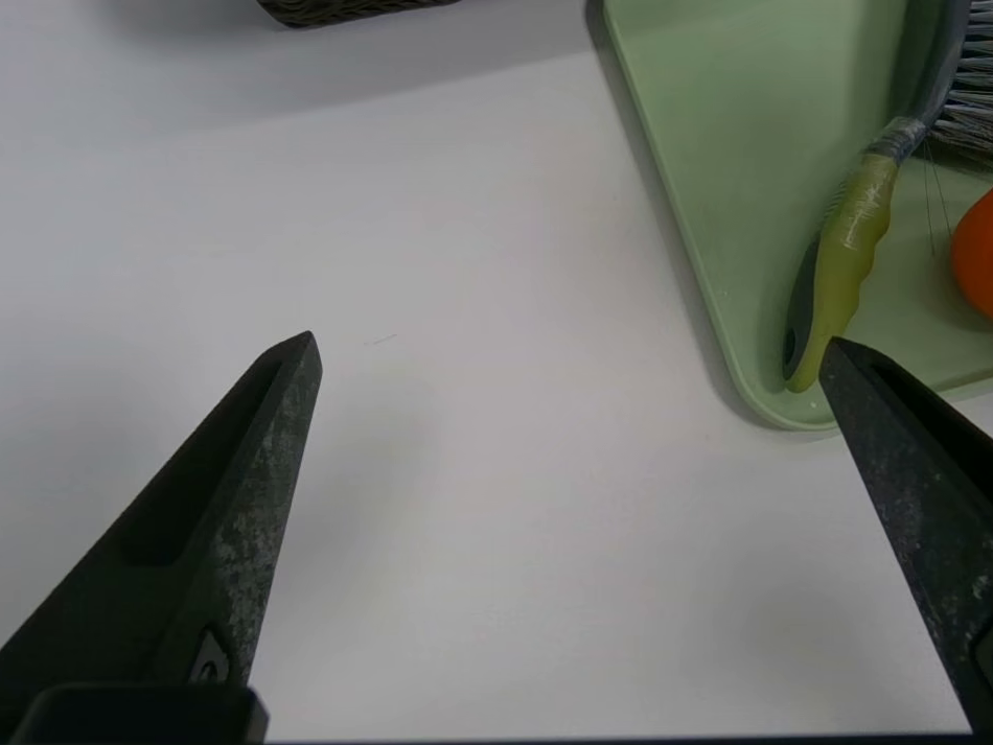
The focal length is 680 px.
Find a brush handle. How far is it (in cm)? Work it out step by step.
Location: (854, 228)
Edges: (790, 390), (881, 154)
Apparent size = sqrt((881 - 790)**2 + (390 - 154)**2) = 253 px
Physical size ~ 11.8 cm
Depth = focal length * physical size / apparent size = 680 * 11.8 / 253 = 31.7 cm
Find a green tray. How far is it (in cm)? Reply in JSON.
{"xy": [757, 74], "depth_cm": 35.4}
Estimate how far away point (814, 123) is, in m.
0.347
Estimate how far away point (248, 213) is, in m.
0.325
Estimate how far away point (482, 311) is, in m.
0.316
